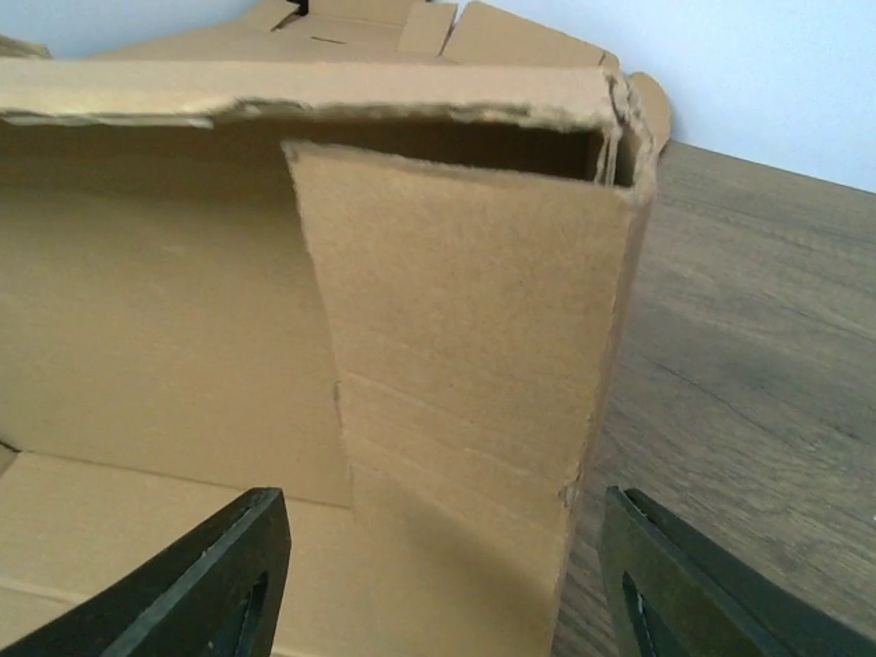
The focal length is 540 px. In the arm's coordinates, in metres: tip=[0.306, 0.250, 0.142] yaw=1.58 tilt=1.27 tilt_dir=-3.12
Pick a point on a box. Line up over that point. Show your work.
Box: pixel (336, 281)
Going straight down, the gripper lands: below the picture
Gap right in the picture ≈ -0.020 m
Gap up in the picture ≈ 0.033 m
Picture right, in the arm's axes = (cos(yaw), sin(yaw)) = (cos(1.58), sin(1.58)) = (-0.009, 1.000)
Picture up, in the arm's axes = (-sin(yaw), cos(yaw)) = (-1.000, -0.009)
Move = gap right * picture right + gap up * picture up = -0.020 * (-0.009, 1.000) + 0.033 * (-1.000, -0.009) = (-0.033, -0.020) m
New position = tip + move = (0.306, 0.250) + (-0.033, -0.020) = (0.273, 0.230) m
Distance to move = sqrt((-0.033)^2 + (-0.020)^2) = 0.039 m
Lined up already (within 0.02 m)? 0.039 >= 0.02, so no
